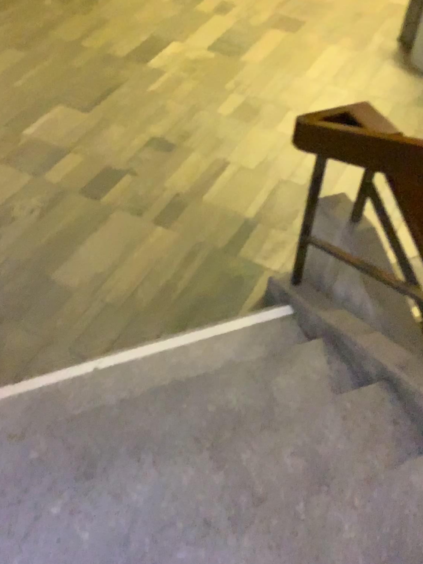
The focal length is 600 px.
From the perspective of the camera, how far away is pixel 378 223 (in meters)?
2.33

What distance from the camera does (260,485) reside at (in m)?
1.78

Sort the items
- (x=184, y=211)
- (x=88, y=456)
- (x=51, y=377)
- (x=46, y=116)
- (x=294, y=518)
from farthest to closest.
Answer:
(x=46, y=116) > (x=184, y=211) > (x=51, y=377) > (x=88, y=456) > (x=294, y=518)

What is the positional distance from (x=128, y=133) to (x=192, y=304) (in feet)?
4.97

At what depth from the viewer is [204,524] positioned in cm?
169

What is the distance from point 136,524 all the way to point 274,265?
167 cm

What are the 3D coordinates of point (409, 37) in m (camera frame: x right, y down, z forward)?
(1.50, -1.85, 4.48)

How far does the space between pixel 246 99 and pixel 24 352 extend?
247cm

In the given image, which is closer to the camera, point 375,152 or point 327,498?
point 327,498

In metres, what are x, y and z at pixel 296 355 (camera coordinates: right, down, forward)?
(0.34, 0.29, 2.42)

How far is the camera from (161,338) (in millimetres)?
2673

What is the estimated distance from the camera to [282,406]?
2.12m

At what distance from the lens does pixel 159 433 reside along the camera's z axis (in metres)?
2.05

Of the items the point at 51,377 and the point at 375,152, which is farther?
the point at 51,377

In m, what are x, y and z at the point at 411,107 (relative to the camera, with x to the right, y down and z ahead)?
(1.39, -1.20, 4.12)

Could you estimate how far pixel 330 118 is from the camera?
2232 millimetres

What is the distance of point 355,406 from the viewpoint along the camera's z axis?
6.81ft

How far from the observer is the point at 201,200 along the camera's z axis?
133 inches

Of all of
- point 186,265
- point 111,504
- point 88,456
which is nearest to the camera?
point 111,504

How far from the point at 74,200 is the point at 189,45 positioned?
205 centimetres

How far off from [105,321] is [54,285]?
1.15 feet

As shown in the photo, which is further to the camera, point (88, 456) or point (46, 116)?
point (46, 116)

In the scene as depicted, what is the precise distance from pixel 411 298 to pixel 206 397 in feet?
2.58
